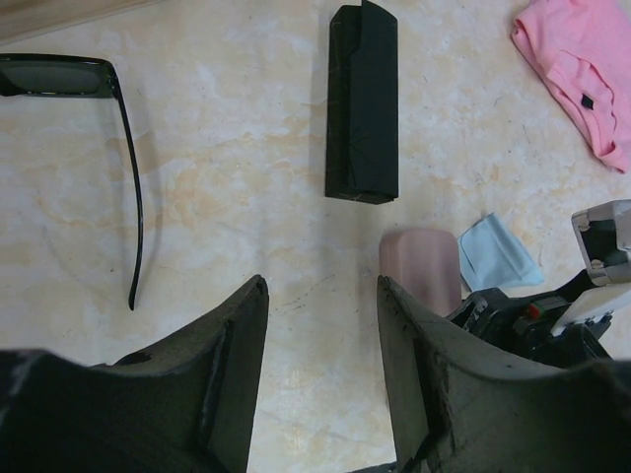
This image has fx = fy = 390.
The black oblong case at pixel x=362, y=99 vs the light blue cloth at pixel x=498, y=258: is the first one nearer the camera? (yes/no)
=> yes
Could you figure out which of the point at x=135, y=270 and the pink oblong case at pixel x=421, y=268 is farther away?
=> The more distant is the pink oblong case at pixel x=421, y=268.
I want to know how far the point at x=355, y=230 is from the camera.
=> The camera is 33.6 centimetres from the point at x=355, y=230.
When you look at this picture and think about how far things are from the camera, which would you say is nearer, the point at x=47, y=303 or the point at x=431, y=286?
=> Looks like the point at x=47, y=303.
Could you estimate how far the point at x=79, y=244 is from the camera?
=> Approximately 24.6 centimetres.
So how far away from us is the point at x=566, y=34 in this picture?
=> Close to 46.8 centimetres.
need distance the light blue cloth at pixel x=498, y=258 to the black oblong case at pixel x=362, y=99
=> Roughly 21.9 centimetres.
